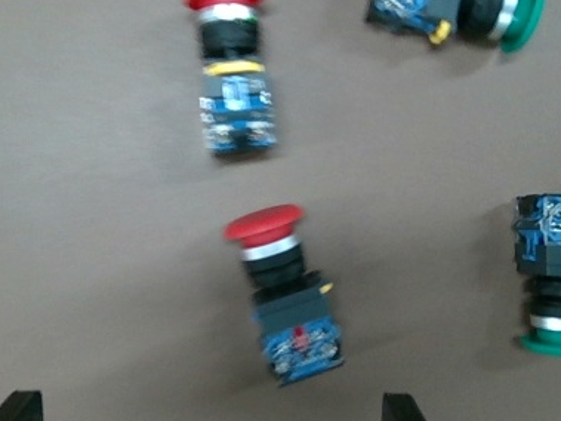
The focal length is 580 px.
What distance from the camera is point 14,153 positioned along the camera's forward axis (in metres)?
0.27

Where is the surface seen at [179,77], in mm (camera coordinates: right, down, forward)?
(-50, -66, 280)

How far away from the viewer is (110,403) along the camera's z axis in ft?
0.92

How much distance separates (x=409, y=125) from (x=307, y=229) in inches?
2.92

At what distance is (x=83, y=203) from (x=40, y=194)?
2.1 cm

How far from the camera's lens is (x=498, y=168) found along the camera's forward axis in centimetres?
30.0

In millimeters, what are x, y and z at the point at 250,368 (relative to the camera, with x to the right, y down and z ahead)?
(-15, 79, 289)

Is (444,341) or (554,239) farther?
(444,341)

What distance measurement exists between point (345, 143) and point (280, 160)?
0.03 m

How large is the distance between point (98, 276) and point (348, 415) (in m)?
0.14

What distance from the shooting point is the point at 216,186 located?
28.4cm

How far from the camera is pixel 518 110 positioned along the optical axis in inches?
11.82

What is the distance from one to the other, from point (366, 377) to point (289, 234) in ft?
0.29

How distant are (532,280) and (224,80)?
18.5cm

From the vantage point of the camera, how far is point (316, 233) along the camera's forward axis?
0.29 m

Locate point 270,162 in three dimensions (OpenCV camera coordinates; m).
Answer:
(-0.005, -0.024, 0.287)

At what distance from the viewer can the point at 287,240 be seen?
10.45 inches

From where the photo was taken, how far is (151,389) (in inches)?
11.18

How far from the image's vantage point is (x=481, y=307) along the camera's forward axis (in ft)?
0.99
